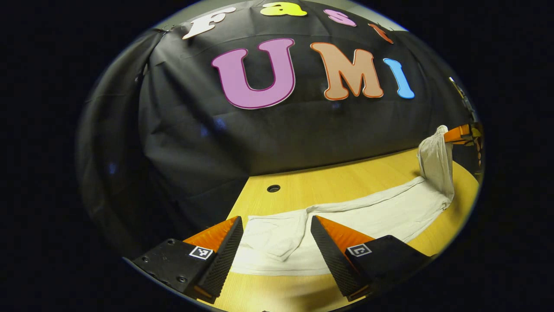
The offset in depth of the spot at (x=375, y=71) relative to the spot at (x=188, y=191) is -0.192 meters.
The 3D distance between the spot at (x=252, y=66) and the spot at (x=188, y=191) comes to 0.682 meters.
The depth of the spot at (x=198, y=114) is 0.469 meters.
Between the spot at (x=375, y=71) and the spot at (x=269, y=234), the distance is 0.804 meters.
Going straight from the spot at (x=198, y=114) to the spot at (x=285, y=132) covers 0.364 meters.
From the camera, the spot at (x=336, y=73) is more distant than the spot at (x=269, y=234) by 0.112 meters.
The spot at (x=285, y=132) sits 0.527 meters from the camera.
